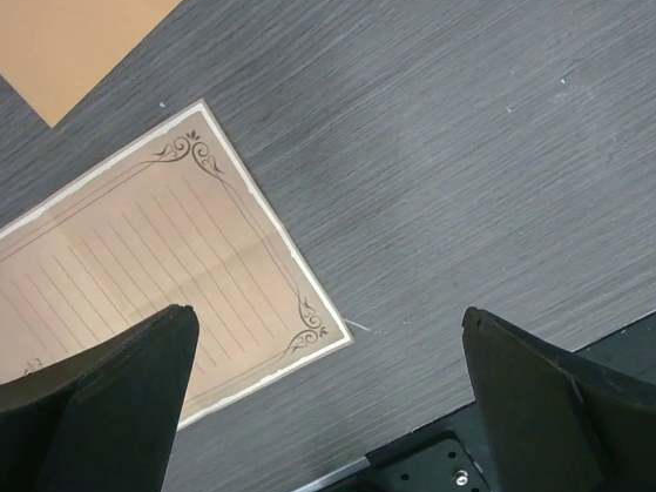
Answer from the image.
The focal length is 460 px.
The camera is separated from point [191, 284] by 0.314 m.
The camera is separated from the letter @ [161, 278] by 0.314 m.
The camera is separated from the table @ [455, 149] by 0.283 m.
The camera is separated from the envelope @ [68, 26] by 0.271 m.
